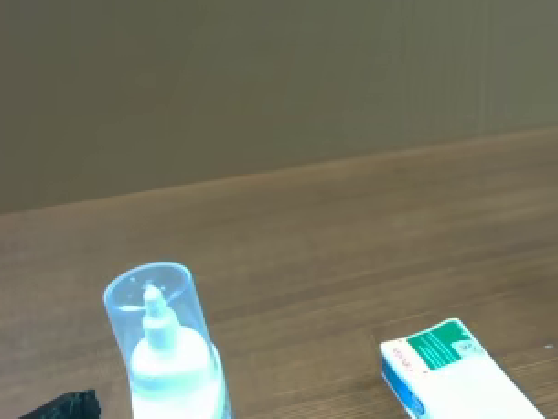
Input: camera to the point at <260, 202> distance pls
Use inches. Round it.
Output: Roughly 23 in
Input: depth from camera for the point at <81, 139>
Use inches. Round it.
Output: Roughly 24 in
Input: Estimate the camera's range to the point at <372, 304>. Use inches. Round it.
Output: Roughly 16 in
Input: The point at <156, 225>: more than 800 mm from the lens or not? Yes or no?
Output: No
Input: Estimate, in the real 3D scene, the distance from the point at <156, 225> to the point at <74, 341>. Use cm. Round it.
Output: Roughly 16 cm
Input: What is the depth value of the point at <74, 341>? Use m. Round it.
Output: Roughly 0.44 m
